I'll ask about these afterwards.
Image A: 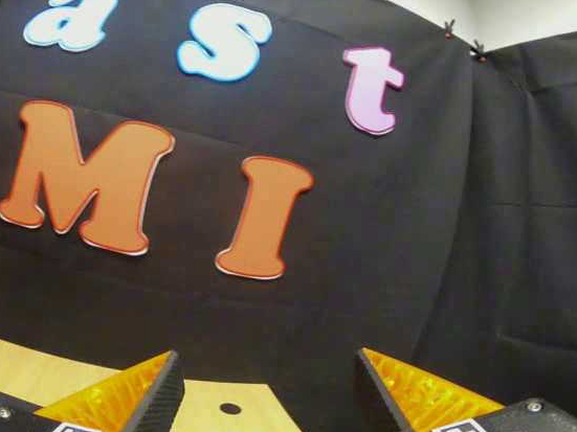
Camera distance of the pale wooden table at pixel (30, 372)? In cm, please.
53.2cm

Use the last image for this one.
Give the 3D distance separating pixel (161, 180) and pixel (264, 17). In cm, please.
49.9cm

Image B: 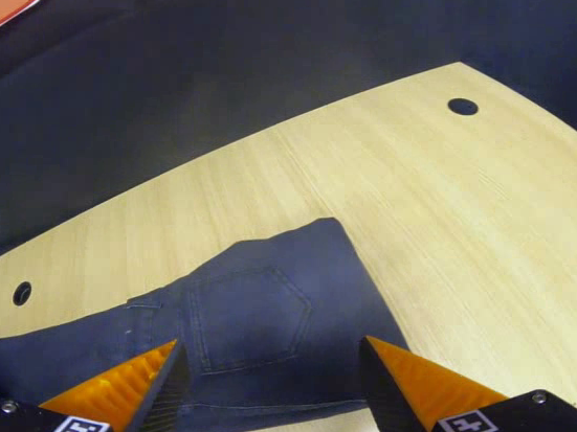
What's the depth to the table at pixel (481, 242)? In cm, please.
32.7cm

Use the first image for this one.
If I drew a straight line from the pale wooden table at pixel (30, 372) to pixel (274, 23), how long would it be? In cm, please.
112.4cm

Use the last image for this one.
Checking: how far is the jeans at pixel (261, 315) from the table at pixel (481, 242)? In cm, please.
25.1cm

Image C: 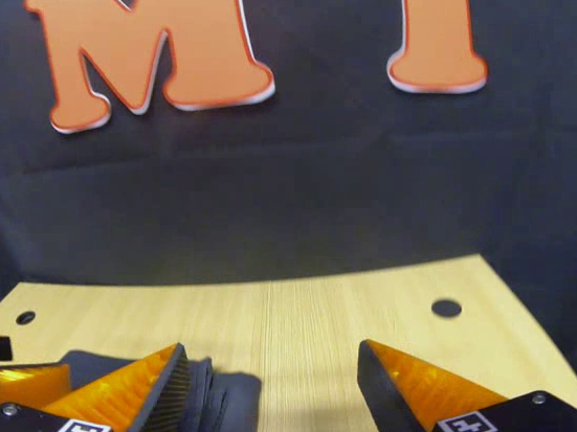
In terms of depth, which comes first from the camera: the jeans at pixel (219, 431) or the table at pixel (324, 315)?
The jeans

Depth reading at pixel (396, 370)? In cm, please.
11.4cm

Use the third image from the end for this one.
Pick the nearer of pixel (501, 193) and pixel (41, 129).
Pixel (41, 129)

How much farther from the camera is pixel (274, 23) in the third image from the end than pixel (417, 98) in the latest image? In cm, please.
26.6cm

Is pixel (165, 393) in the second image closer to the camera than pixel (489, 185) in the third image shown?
Yes

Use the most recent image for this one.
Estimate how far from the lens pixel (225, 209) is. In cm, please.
51.0cm

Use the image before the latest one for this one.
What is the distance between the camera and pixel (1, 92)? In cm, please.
27.4cm

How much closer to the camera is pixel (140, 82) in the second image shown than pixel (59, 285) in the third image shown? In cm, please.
25.8cm

